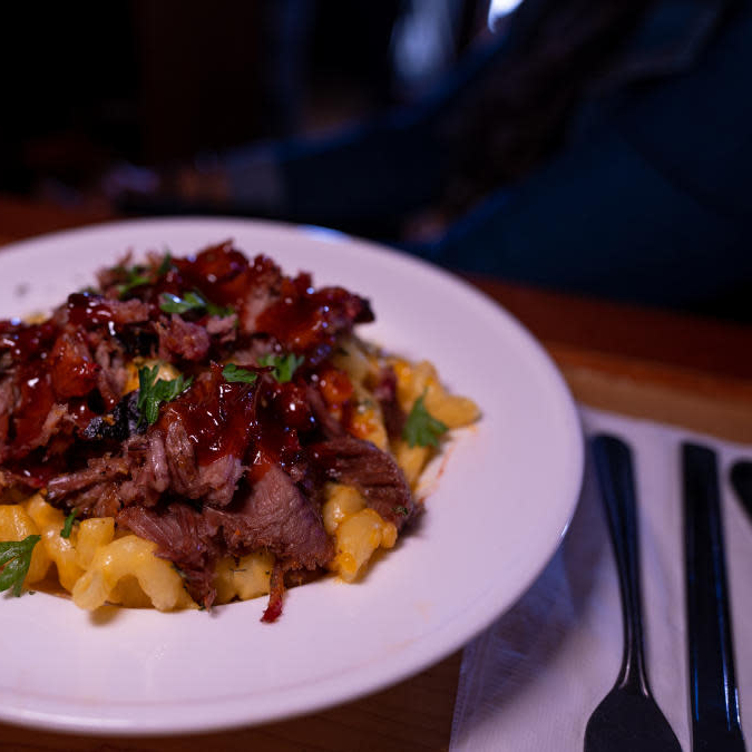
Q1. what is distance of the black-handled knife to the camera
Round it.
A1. 12 inches

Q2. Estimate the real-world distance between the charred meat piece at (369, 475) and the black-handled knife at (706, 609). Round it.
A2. 5 inches

